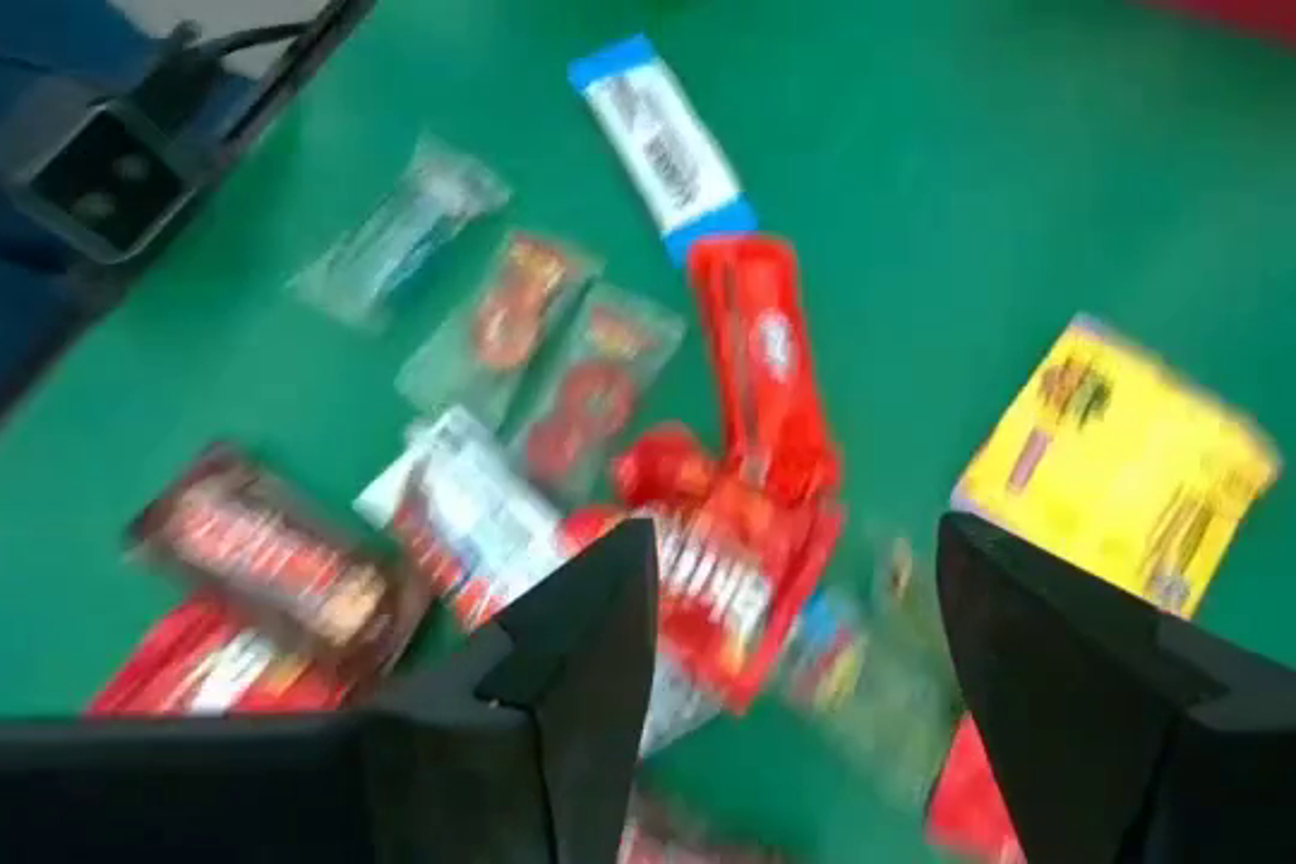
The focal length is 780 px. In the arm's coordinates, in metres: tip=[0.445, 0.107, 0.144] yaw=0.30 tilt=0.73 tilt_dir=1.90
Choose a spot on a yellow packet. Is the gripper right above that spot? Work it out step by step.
Yellow packet: pixel (1114, 462)
Where the gripper would land: (765, 647)
Offset right in the image ≈ 0.112 m
Offset up in the image ≈ 0.057 m
Image right, in the arm's axes = (cos(yaw), sin(yaw)) = (cos(0.30), sin(0.30)) = (0.955, 0.296)
Image up, in the arm's axes = (-sin(yaw), cos(yaw)) = (-0.296, 0.955)
Move = offset right * image right + offset up * image up = 0.112 * (0.955, 0.296) + 0.057 * (-0.296, 0.955) = (0.090, 0.088) m
Goal = tip + move = (0.445, 0.107) + (0.090, 0.088) = (0.535, 0.195) m
Distance to move = sqrt(0.090^2 + 0.088^2) = 0.126 m
Lined up (within 0.02 m)? 0.126 >= 0.02, so no
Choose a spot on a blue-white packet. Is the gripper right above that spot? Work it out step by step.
Blue-white packet: pixel (661, 145)
Where the gripper would land: (765, 647)
Offset right in the image ≈ -0.035 m
Offset up in the image ≈ 0.176 m
Image right, in the arm's axes = (cos(yaw), sin(yaw)) = (cos(0.30), sin(0.30)) = (0.955, 0.296)
Image up, in the arm's axes = (-sin(yaw), cos(yaw)) = (-0.296, 0.955)
Move = offset right * image right + offset up * image up = -0.035 * (0.955, 0.296) + 0.176 * (-0.296, 0.955) = (-0.086, 0.158) m
Goal = tip + move = (0.445, 0.107) + (-0.086, 0.158) = (0.359, 0.265) m
Distance to move = sqrt((-0.086)^2 + 0.158^2) = 0.180 m
Lined up (within 0.02 m)? 0.180 >= 0.02, so no
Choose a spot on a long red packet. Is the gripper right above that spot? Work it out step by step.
Long red packet: pixel (764, 361)
Where the gripper would land: (765, 647)
Offset right in the image ≈ 0.001 m
Offset up in the image ≈ 0.089 m
Image right, in the arm's axes = (cos(yaw), sin(yaw)) = (cos(0.30), sin(0.30)) = (0.955, 0.296)
Image up, in the arm's axes = (-sin(yaw), cos(yaw)) = (-0.296, 0.955)
Move = offset right * image right + offset up * image up = 0.001 * (0.955, 0.296) + 0.089 * (-0.296, 0.955) = (-0.025, 0.085) m
Goal = tip + move = (0.445, 0.107) + (-0.025, 0.085) = (0.420, 0.192) m
Distance to move = sqrt((-0.025)^2 + 0.085^2) = 0.089 m
Lined up (within 0.02 m)? 0.089 >= 0.02, so no
